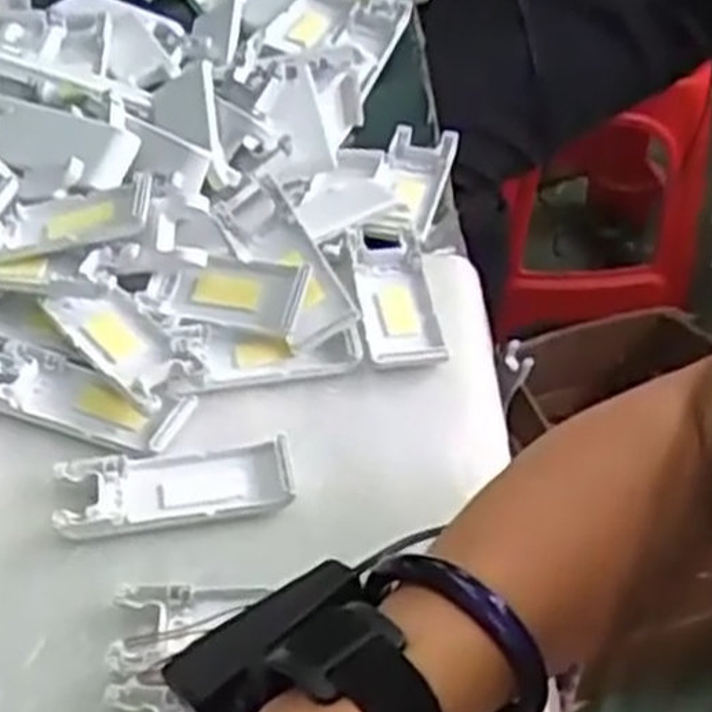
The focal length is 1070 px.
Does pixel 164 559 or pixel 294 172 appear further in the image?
pixel 294 172

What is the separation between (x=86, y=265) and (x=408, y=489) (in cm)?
20.4

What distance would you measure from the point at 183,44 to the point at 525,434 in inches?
25.02

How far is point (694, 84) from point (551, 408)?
429 millimetres

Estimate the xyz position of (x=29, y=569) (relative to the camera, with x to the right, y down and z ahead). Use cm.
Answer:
(-13.9, 9.1, 45.3)

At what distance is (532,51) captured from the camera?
1087 millimetres

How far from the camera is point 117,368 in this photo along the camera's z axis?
0.52 meters

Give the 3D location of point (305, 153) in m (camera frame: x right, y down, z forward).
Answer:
(-0.028, -0.113, 0.610)

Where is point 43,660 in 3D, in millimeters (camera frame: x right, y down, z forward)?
(-127, 124, 430)

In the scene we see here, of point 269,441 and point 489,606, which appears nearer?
point 489,606

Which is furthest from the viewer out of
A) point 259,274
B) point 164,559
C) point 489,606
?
point 259,274

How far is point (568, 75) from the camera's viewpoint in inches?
45.39

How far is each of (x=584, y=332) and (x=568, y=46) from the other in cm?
32.5

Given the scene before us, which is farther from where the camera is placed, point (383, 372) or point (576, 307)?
point (576, 307)

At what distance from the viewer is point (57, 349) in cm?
53.4

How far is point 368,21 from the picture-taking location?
767 millimetres

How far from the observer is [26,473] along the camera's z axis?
0.48 meters

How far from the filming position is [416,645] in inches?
12.32

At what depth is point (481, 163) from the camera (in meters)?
1.09

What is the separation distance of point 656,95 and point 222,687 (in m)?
1.12

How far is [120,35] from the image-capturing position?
0.71 meters

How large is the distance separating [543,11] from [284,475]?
77.5 cm

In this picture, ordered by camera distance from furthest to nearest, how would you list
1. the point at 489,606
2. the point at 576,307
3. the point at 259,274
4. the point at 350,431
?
the point at 576,307 > the point at 259,274 > the point at 350,431 > the point at 489,606
